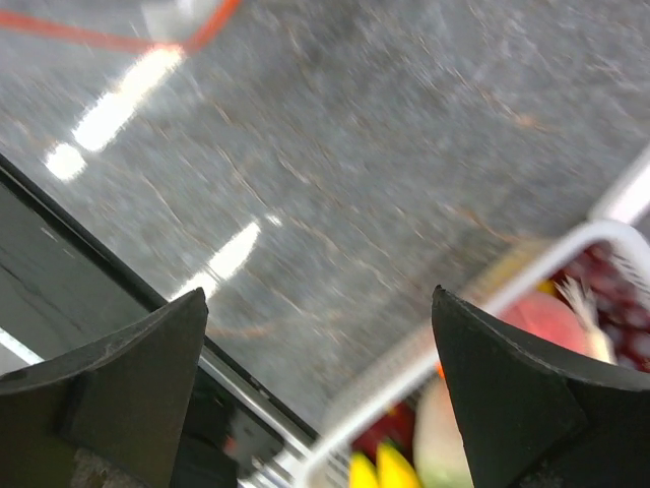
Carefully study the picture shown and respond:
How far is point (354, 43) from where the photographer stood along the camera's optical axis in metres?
0.338

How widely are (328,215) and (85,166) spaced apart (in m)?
0.221

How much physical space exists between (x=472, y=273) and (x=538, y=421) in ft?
1.135

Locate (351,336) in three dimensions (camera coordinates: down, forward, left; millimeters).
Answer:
(95, 414, -30)

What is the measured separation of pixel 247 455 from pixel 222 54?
0.408 metres

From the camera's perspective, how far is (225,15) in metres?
0.325

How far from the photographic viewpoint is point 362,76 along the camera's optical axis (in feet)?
1.134

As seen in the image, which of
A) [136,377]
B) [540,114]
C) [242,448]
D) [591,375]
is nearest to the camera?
[591,375]

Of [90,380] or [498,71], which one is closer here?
[90,380]

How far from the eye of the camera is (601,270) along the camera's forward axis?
0.295 meters

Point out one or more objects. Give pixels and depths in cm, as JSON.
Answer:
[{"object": "worktop", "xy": [153, 92], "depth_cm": 33.7}]

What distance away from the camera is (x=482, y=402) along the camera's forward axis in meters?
0.103

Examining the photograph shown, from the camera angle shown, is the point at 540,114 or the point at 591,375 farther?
the point at 540,114

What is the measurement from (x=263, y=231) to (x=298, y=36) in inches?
6.79

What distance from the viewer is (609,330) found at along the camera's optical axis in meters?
0.306

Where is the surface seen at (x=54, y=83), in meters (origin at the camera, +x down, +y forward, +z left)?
(-0.135, 0.329, 0.225)

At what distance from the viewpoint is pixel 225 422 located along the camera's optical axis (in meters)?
0.396

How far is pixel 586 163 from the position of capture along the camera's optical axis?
1.251 ft
